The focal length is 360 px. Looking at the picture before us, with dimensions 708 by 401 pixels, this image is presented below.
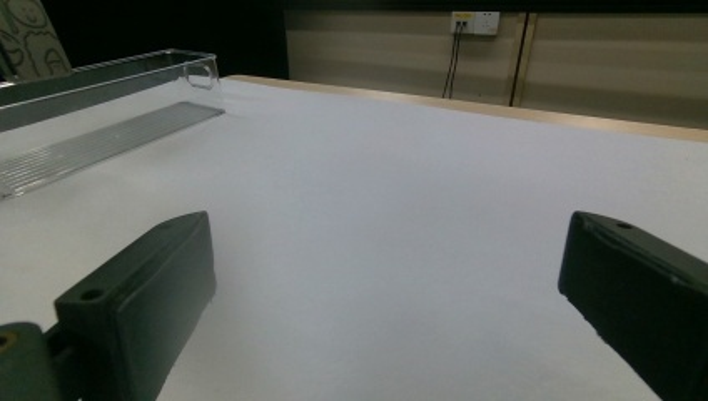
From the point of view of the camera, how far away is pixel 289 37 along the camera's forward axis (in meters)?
1.73

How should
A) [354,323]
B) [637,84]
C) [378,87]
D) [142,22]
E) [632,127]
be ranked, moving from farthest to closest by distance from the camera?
[378,87]
[637,84]
[142,22]
[632,127]
[354,323]

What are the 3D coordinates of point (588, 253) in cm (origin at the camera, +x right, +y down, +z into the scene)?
(5.4, 1.2, 8.3)

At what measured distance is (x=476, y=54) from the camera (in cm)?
141.3

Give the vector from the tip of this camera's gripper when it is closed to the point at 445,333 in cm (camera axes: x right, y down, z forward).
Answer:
(3.7, 6.0, 6.8)

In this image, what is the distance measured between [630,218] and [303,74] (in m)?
1.74

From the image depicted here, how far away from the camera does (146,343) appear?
6.3 centimetres

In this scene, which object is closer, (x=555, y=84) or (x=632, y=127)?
(x=632, y=127)

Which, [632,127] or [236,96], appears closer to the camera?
[632,127]

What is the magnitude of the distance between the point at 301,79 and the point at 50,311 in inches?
68.93

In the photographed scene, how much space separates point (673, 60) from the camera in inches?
46.55

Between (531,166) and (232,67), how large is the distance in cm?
128.4

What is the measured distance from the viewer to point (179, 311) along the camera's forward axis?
7.4 centimetres

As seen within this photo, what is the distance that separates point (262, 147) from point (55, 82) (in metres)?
0.24

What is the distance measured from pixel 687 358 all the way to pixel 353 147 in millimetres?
324

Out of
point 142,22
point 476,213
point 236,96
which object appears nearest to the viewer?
point 476,213

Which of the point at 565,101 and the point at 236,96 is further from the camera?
the point at 565,101

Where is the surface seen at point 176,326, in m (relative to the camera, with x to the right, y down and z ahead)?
(-0.036, 0.025, 0.073)

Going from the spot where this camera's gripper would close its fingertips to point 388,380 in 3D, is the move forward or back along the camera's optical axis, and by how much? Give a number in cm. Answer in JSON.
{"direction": "forward", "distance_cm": 5.0}

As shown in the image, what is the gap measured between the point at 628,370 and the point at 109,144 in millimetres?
449

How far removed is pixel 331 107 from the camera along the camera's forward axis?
0.48 m

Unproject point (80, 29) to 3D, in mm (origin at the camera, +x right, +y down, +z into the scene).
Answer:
(-698, -437, 922)

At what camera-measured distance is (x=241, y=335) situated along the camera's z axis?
0.610 feet

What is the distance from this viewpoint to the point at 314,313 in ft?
0.64

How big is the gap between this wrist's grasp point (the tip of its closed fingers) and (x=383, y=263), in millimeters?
118

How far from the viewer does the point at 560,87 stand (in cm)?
136.6

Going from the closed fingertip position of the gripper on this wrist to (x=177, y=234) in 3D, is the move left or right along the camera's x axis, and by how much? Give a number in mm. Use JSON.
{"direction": "left", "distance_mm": 46}
